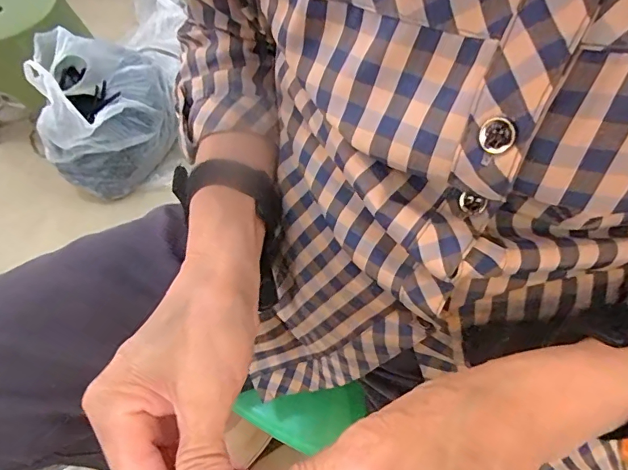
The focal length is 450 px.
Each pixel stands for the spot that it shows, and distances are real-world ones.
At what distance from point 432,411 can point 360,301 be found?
11.1 centimetres

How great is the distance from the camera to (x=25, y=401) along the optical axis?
295 mm

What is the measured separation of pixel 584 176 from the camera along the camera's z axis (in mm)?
165

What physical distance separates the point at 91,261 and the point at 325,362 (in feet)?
0.66

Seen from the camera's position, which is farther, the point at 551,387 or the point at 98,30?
the point at 98,30

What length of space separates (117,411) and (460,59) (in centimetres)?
18.8

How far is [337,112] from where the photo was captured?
0.20 metres

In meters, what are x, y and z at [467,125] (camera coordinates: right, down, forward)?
(0.056, -0.039, 0.175)

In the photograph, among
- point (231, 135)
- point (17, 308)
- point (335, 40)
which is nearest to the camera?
point (335, 40)

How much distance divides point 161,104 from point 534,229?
0.80m

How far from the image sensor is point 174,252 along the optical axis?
36.5 centimetres

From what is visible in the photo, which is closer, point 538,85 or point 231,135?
point 538,85

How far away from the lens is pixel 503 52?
0.17m

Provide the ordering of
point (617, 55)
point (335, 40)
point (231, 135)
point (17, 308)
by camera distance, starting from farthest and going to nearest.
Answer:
point (17, 308) > point (231, 135) > point (335, 40) > point (617, 55)

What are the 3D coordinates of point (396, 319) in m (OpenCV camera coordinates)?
(0.049, 0.052, 0.267)

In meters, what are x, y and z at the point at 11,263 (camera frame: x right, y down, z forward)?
(-0.573, 0.058, 0.819)

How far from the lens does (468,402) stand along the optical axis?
165mm

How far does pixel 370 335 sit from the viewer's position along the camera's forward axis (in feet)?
0.91

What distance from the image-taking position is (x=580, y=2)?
0.16m

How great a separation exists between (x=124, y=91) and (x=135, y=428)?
2.648ft

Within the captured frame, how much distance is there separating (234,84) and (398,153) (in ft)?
0.46

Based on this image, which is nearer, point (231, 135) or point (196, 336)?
point (196, 336)

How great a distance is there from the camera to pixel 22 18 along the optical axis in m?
0.87
